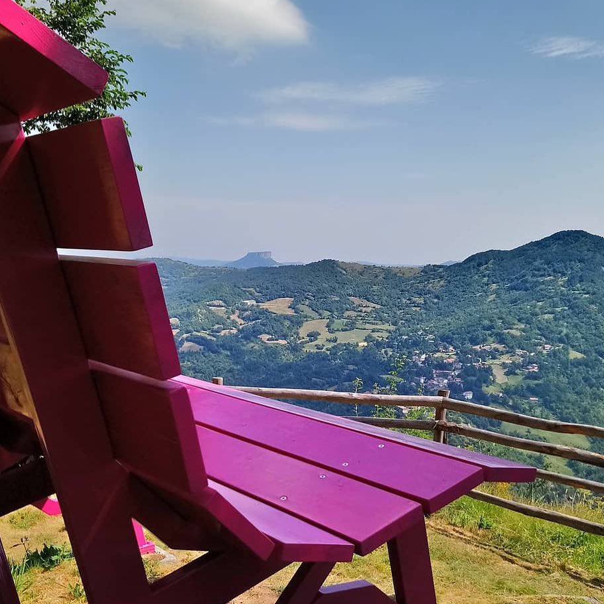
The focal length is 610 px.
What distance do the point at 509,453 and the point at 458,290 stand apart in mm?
40964

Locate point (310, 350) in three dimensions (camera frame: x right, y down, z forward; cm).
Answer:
(83, 461, 5808)

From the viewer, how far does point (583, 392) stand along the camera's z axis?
159ft

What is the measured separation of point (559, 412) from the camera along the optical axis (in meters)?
46.7

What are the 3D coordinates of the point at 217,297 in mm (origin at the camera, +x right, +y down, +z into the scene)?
(-8719, -510, 62945)

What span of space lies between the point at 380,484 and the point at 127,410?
2.31 ft

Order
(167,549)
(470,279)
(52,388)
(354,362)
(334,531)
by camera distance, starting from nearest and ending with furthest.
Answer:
1. (52,388)
2. (334,531)
3. (167,549)
4. (354,362)
5. (470,279)

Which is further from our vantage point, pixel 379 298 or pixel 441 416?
pixel 379 298

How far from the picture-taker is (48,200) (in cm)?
97

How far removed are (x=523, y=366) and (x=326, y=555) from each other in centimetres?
5632

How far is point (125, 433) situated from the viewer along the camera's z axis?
3.49 feet

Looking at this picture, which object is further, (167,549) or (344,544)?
(167,549)

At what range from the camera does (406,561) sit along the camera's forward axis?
1.64 m

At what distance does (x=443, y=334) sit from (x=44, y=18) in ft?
178

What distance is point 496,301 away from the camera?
6334 centimetres

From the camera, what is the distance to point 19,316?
97cm

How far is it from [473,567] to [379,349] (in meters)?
55.4

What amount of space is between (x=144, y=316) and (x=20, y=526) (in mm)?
3224

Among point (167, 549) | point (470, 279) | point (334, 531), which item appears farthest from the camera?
point (470, 279)

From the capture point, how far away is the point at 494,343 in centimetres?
5748

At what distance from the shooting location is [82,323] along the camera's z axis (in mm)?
1025

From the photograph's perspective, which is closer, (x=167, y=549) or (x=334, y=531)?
(x=334, y=531)

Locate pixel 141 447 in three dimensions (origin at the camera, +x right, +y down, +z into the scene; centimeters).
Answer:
(-27, 25, 104)
